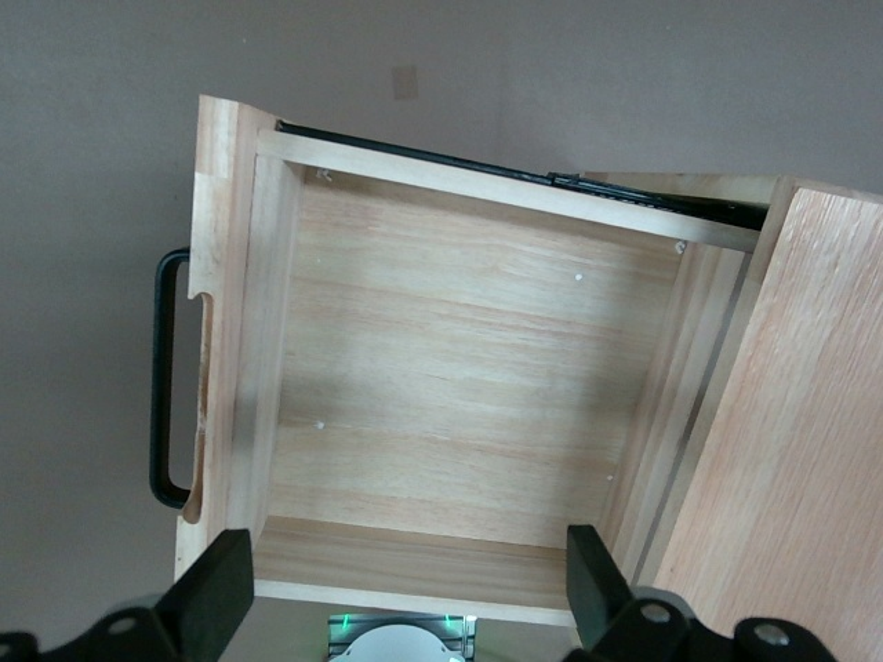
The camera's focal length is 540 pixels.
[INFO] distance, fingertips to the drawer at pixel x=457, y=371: 232 mm
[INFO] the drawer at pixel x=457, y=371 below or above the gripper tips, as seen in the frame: above
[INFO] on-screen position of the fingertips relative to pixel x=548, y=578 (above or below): above
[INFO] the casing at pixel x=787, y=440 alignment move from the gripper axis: 196 mm to the right / 23 mm down
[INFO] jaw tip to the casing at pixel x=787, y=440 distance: 231 mm
